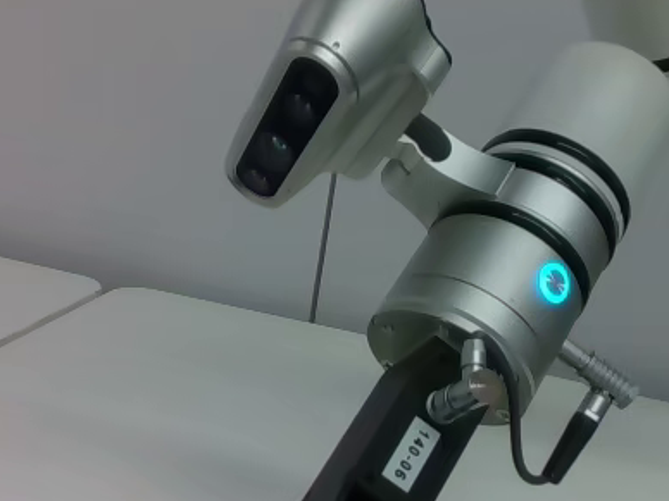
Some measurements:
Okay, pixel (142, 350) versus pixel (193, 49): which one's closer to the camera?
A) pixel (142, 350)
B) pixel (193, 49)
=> A
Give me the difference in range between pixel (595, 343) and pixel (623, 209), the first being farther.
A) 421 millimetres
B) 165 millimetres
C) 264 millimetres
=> A
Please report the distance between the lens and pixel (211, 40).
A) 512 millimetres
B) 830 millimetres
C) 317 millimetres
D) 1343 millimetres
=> B
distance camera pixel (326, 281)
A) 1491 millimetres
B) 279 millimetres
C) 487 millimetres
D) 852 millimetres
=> D
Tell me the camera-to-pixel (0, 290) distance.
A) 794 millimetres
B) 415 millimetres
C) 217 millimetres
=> A
